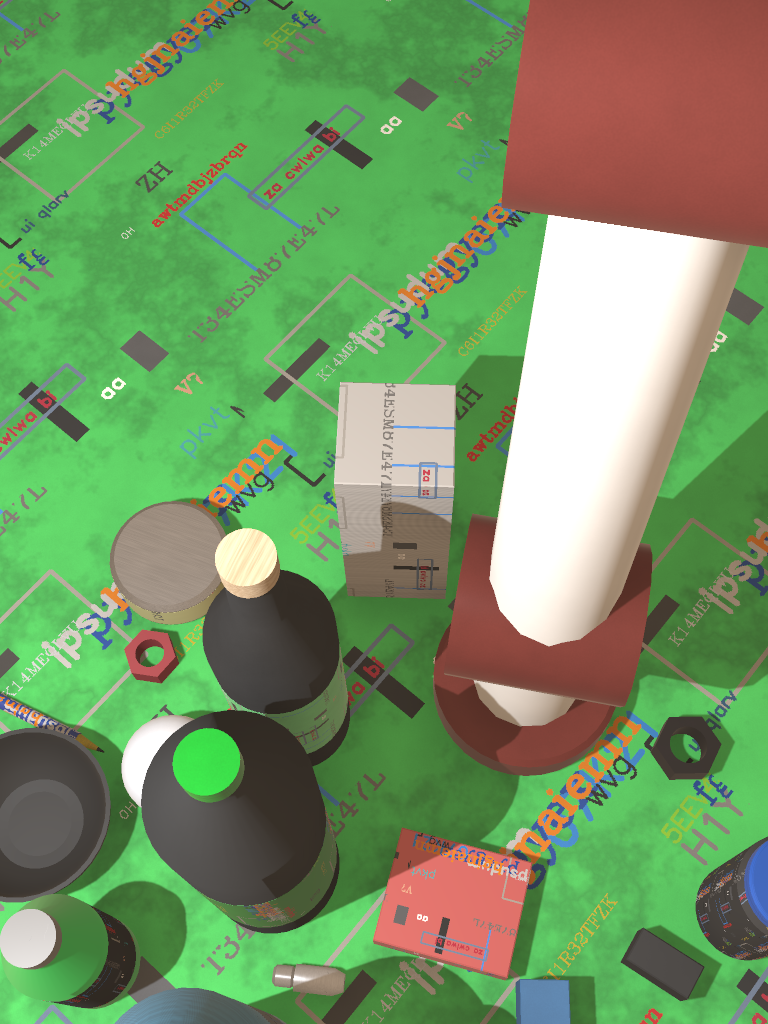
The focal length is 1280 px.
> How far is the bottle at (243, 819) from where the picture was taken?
Maybe 59.3 centimeters.
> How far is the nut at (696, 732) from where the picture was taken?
Maybe 86.7 centimeters.
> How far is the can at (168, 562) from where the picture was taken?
Maybe 90.1 centimeters.
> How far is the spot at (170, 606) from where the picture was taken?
Maybe 88.8 centimeters.
